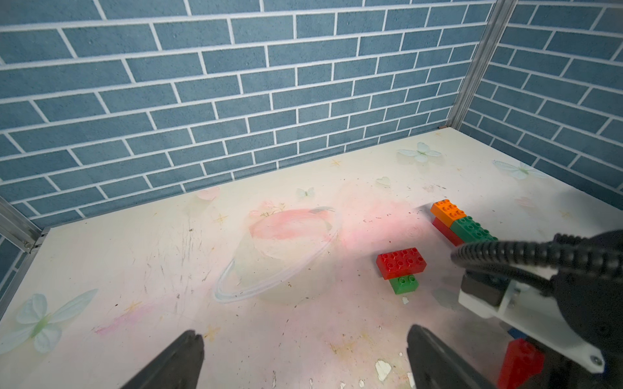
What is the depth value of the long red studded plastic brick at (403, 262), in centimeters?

32.6

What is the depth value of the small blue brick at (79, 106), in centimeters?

37.7

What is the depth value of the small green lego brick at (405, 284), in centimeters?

32.7

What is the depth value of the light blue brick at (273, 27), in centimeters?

41.1

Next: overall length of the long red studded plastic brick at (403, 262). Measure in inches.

2.6

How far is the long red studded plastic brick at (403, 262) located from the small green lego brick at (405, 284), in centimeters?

3.1

